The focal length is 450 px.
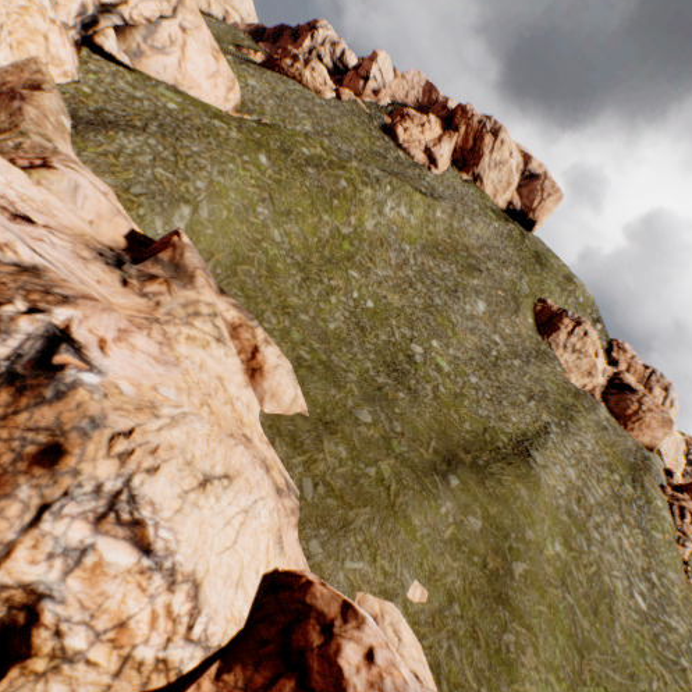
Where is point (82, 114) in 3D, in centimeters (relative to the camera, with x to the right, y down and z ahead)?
(-1555, -1363, 2912)

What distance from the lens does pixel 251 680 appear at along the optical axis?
9828mm

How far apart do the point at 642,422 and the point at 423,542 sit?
45.2m

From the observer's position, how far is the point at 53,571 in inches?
332

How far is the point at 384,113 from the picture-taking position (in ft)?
267

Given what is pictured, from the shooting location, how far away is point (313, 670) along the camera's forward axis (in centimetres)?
985

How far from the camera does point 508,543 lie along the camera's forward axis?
78.5 feet

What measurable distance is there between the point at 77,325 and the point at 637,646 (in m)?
33.5

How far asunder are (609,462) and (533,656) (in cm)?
2895

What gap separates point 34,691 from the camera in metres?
8.45

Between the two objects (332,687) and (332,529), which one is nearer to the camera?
(332,687)

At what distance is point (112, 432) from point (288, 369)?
574 inches

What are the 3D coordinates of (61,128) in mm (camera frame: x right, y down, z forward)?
(-15196, -11578, 26366)

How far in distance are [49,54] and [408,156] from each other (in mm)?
55952

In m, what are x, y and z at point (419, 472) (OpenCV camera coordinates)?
(4.23, 7.20, 24.42)

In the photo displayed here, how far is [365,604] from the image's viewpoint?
53.3 ft

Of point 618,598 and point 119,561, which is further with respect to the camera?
point 618,598

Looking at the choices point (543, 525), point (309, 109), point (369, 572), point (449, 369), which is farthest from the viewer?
point (309, 109)

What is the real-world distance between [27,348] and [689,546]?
5279cm

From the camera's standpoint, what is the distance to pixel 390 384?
3130 centimetres

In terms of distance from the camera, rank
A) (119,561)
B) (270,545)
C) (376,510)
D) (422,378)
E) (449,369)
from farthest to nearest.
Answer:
1. (449,369)
2. (422,378)
3. (376,510)
4. (270,545)
5. (119,561)

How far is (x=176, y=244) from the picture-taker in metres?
23.1

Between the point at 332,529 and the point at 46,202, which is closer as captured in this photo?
the point at 332,529
